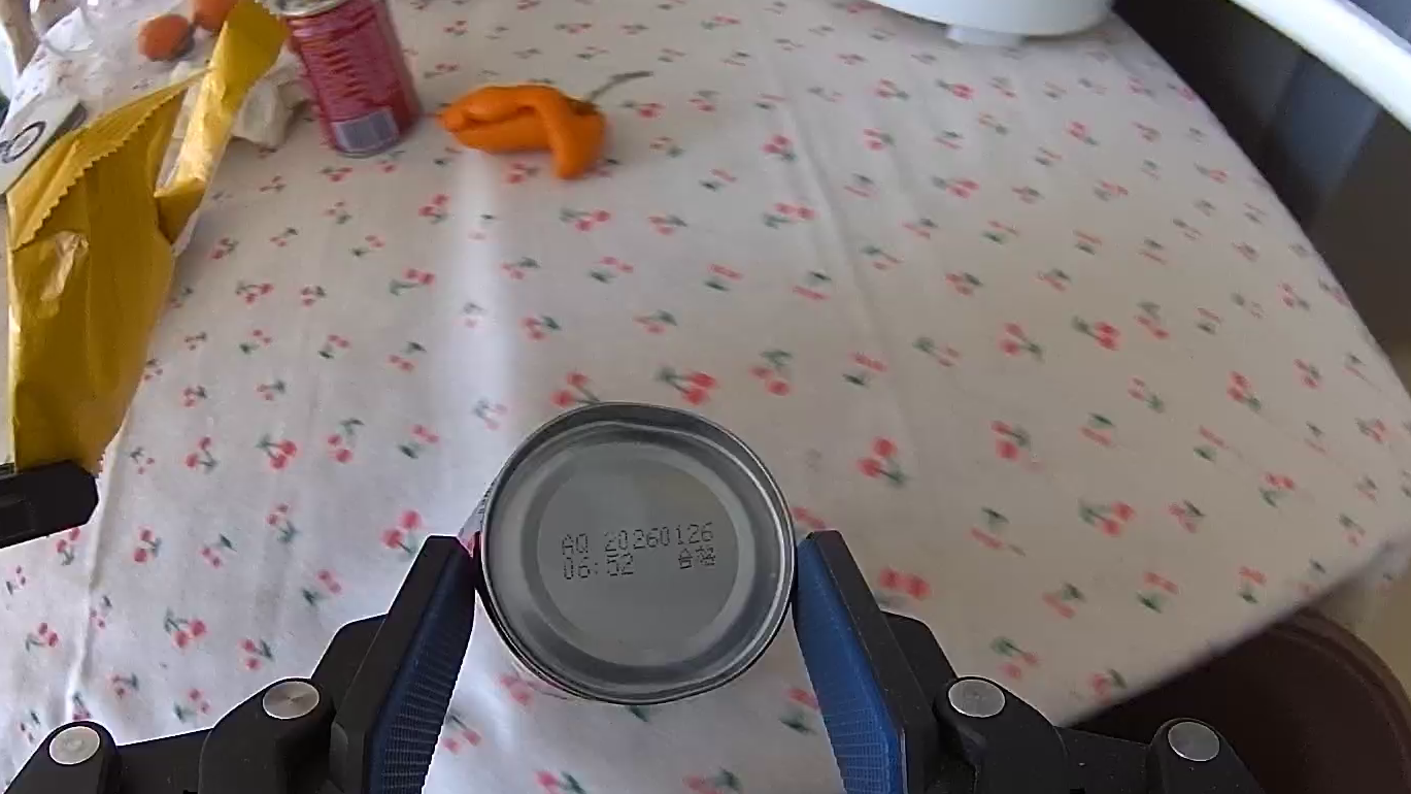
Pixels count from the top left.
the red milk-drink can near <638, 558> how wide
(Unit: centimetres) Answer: 5.0cm
